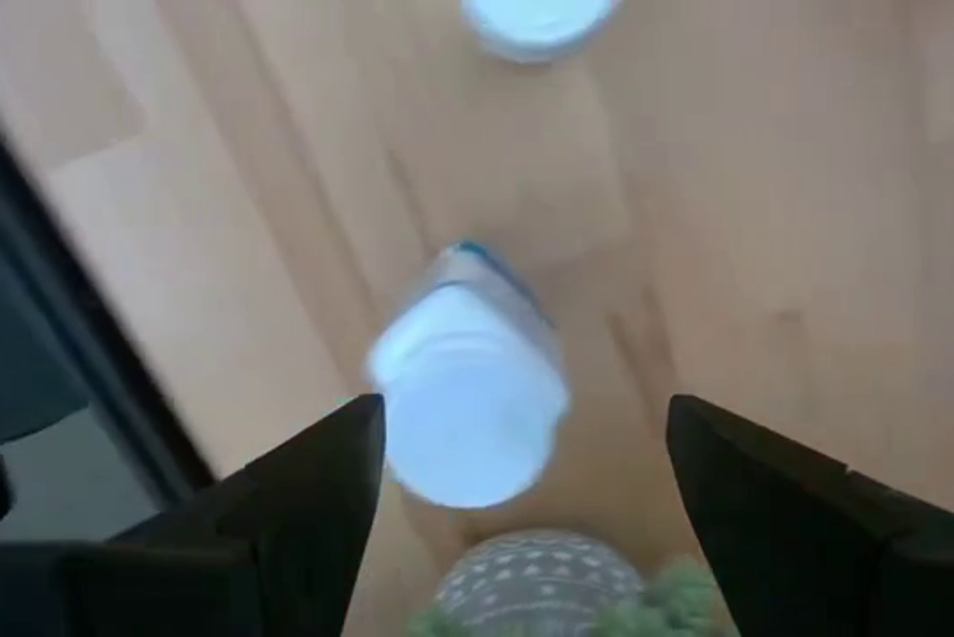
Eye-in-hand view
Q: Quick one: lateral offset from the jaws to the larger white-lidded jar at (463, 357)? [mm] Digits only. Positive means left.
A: 16
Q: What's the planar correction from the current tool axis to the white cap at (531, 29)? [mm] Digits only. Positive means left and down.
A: 2, -70
